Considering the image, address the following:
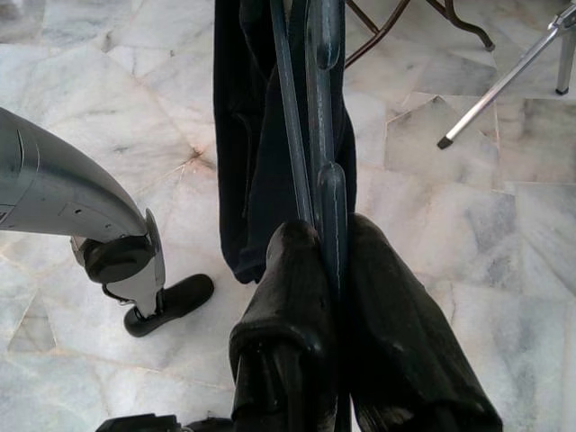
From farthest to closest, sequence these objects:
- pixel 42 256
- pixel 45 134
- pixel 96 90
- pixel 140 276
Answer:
pixel 96 90 > pixel 42 256 > pixel 140 276 > pixel 45 134

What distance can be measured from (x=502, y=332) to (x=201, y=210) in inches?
28.72

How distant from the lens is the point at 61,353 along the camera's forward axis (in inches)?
29.47

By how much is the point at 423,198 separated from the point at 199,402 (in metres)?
0.689

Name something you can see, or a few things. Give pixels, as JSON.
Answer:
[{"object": "hanger bar", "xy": [326, 135]}]

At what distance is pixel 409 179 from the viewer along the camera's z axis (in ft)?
3.120

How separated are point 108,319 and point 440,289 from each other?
2.383ft

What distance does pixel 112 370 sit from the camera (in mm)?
728

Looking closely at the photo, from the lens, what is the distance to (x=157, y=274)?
529 millimetres

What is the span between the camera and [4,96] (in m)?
1.127

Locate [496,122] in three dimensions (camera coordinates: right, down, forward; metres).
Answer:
(0.598, -0.257, 1.048)

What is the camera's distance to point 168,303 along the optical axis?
29.27 inches

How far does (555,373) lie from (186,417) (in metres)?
0.728

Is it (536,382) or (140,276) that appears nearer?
(140,276)

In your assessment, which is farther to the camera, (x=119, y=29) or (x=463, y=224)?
(x=119, y=29)

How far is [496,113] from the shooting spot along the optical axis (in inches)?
41.99

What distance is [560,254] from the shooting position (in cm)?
85.1

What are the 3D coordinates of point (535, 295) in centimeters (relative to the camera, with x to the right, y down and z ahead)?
(54.4, 18.5, 80.3)
